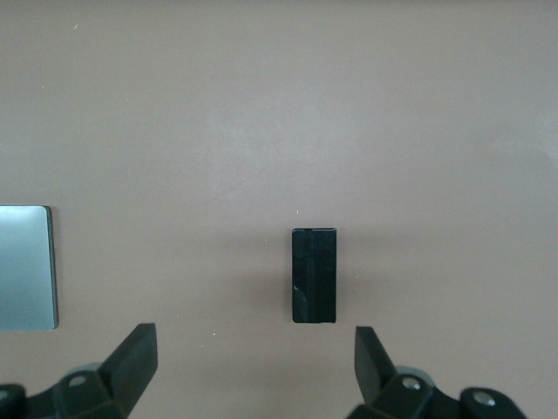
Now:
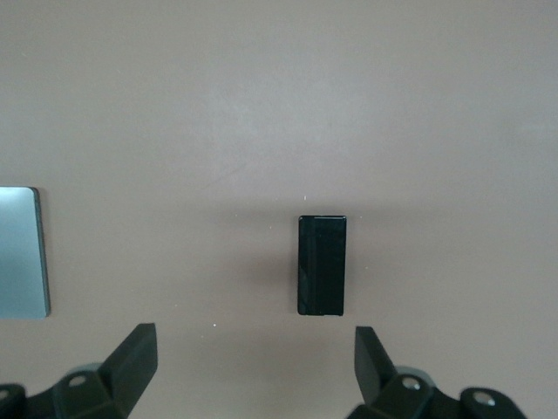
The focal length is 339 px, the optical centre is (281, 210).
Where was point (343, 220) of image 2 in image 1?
[333, 232]
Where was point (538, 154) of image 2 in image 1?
[511, 168]
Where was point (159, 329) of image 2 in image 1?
[160, 335]
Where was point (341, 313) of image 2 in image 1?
[334, 321]
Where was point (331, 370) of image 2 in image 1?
[326, 378]
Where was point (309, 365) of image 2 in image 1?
[305, 373]
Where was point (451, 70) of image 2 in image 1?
[427, 94]
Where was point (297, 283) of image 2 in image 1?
[292, 292]
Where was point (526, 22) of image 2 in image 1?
[490, 52]
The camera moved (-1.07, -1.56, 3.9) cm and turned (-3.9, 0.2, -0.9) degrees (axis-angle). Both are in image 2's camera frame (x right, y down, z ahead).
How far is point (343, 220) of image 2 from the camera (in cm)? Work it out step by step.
Same point in image 1: (333, 232)
Lens distortion: small
Without the rotation = (333, 232) rotated by (3.9, -0.2, 0.9) degrees = (332, 210)
Parallax in x = 332 - 343 = -11 px
Pixels from centre = 332 - 281 = 51 px
Depth = (focal length * move right - pixels from centre * move ahead) / parallax = (339 * (-1.07) - 51 * 3.9) / (-11) = (-362.73 - 198.9) / (-11) = -561.63 / (-11) = 51.1 cm
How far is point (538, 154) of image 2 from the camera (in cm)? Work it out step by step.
Same point in image 1: (511, 168)
Lens distortion: small
Without the rotation = (511, 168) rotated by (3.9, -0.2, 0.9) degrees = (512, 148)
Parallax in x = 512 - 538 = -26 px
Pixels from centre = 512 - 281 = 231 px
Depth = (focal length * move right - pixels from centre * move ahead) / parallax = (339 * (-1.07) - 231 * 3.9) / (-26) = (-362.73 - 900.9) / (-26) = -1263.63 / (-26) = 48.6 cm
